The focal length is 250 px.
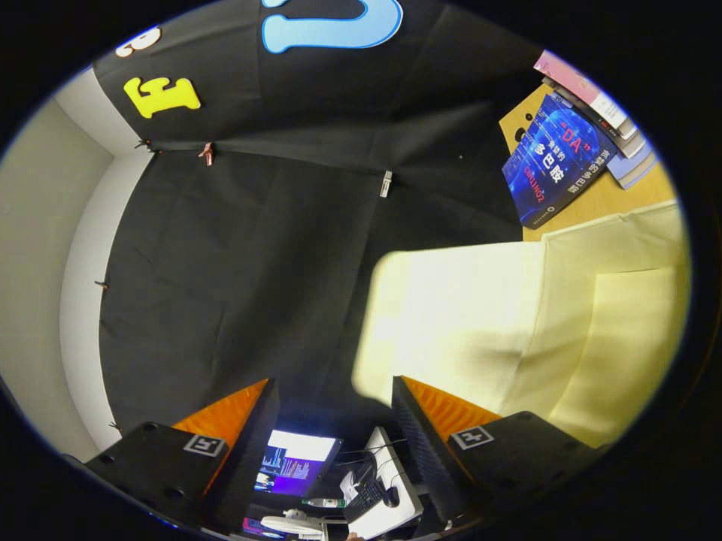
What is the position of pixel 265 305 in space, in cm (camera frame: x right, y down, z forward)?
(-30.1, 12.6, 73.1)

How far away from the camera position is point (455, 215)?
763mm

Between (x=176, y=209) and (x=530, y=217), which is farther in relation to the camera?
(x=176, y=209)

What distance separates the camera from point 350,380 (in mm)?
717

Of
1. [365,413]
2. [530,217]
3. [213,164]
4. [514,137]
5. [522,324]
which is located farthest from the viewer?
[213,164]

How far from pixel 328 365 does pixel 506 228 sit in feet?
2.608

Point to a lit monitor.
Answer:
(295, 462)

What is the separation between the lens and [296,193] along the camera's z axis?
2.621ft

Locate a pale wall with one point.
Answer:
[35, 285]

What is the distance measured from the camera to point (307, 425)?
0.676 meters

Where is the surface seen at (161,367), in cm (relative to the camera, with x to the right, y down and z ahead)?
(-75.0, 42.0, 63.9)

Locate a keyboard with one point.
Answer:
(365, 497)

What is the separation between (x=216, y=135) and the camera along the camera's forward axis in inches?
28.70

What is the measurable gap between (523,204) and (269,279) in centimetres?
71.9

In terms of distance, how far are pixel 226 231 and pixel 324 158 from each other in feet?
1.497

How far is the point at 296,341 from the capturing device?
2.376 feet

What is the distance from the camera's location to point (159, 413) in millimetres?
588

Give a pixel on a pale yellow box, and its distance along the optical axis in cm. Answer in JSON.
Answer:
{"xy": [523, 330], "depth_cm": 18.5}

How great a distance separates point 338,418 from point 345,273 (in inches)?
22.53

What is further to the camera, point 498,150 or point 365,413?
point 365,413

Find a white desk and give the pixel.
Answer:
(398, 510)

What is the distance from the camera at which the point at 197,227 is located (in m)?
0.756
